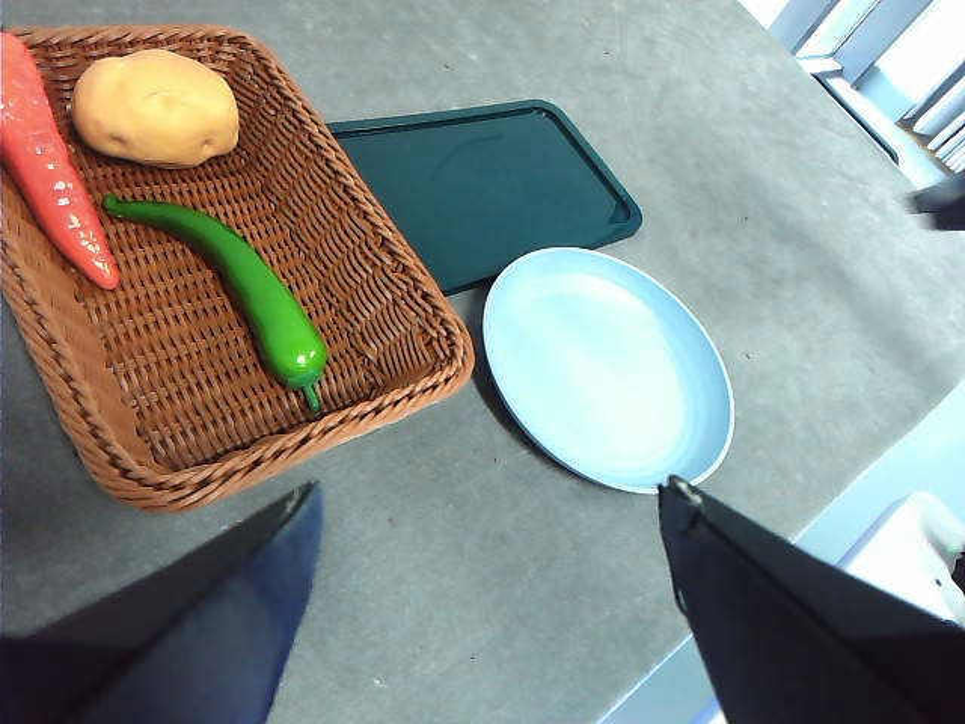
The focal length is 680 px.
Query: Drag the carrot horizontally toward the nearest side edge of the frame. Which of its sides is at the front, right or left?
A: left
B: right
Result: A: left
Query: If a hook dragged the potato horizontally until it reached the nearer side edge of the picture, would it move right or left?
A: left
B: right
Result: A: left
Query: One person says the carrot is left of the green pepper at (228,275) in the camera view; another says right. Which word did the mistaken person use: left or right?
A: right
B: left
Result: A: right
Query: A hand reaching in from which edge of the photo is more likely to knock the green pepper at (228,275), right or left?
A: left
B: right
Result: A: left
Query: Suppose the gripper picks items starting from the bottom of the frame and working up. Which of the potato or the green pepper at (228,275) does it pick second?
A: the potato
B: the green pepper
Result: A: the potato
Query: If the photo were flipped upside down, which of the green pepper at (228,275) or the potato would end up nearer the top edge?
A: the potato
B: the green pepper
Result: B: the green pepper
